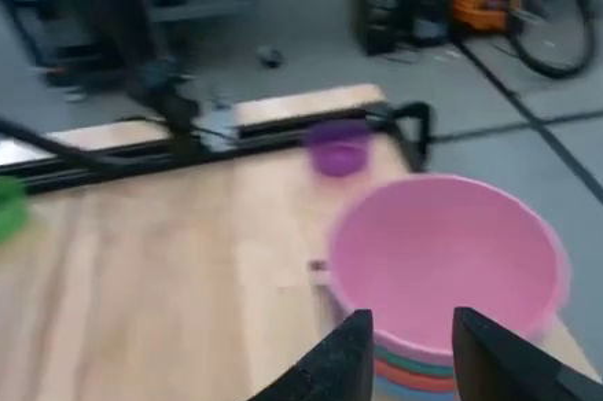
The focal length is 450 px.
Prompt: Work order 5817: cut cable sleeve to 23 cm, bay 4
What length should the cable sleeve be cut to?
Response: 23 cm

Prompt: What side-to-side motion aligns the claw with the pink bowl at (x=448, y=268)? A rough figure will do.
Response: Right: 50 millimetres.

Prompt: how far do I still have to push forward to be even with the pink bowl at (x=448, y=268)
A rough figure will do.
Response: ~211 millimetres.

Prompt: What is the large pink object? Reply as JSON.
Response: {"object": "bowl"}

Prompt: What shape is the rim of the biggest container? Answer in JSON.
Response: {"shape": "round"}

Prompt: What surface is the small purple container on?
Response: It is on a light wooden tabletop.

